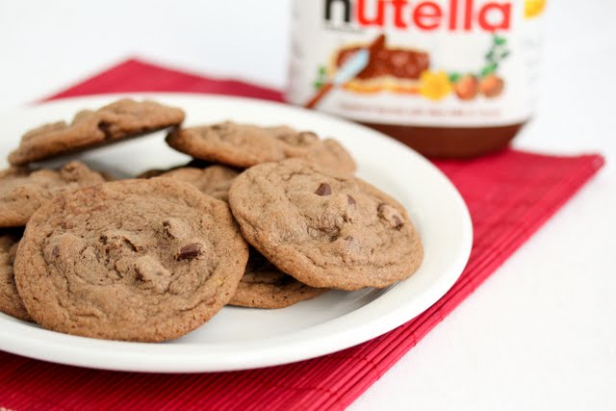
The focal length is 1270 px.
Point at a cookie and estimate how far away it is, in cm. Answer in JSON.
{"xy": [130, 261], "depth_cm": 39.5}
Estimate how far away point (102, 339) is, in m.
0.379
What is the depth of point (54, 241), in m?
0.401
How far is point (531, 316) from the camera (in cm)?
44.6
